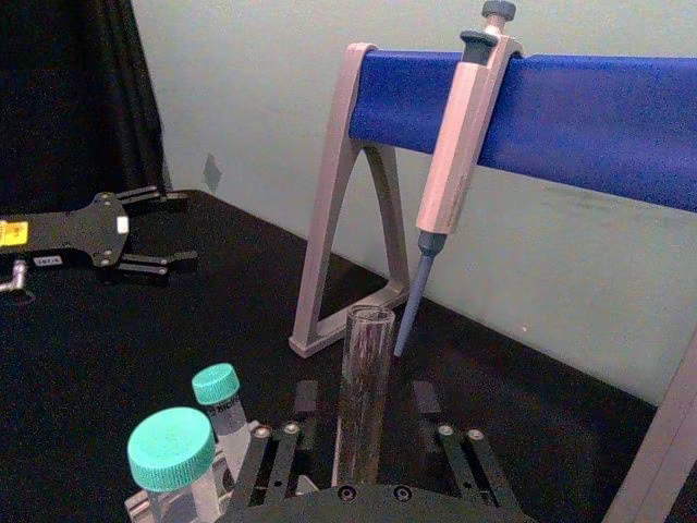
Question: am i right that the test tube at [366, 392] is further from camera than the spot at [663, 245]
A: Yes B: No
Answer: B

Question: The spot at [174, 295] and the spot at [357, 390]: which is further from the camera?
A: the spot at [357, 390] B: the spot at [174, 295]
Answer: B

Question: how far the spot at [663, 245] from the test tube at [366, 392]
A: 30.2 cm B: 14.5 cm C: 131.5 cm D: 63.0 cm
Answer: A

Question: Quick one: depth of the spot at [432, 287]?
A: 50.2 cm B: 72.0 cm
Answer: A

